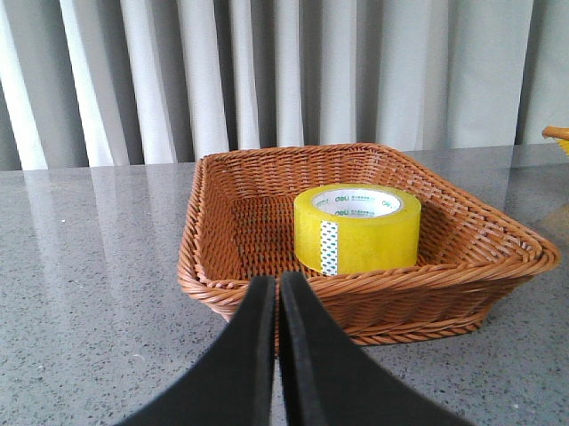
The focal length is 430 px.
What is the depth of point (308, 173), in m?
0.557
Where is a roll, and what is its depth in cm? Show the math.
Location: (357, 229)
Edge pixels: (294, 230), (418, 228)
Size in pixels = sqrt((418 - 294)^2 + (230 - 228)^2) = 124 px
Real size ≈ 10.4 cm
Depth = focal length * real size / size in pixels = 430 * 10.4 / 124 = 36.1 cm
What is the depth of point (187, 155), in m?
0.782
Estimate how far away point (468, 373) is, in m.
0.269
